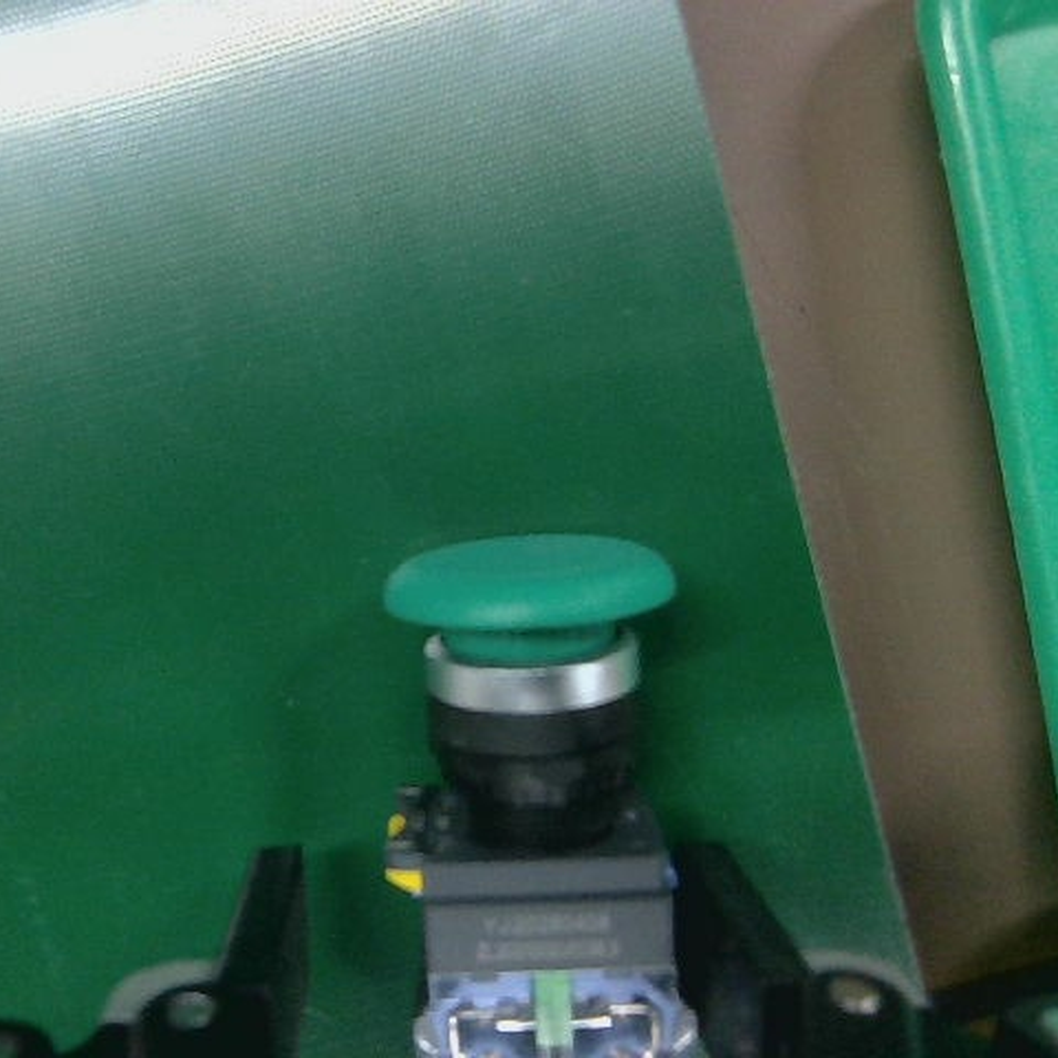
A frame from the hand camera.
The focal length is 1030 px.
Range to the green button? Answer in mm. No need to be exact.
134 millimeters.
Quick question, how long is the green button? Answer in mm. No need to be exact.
40 millimeters.
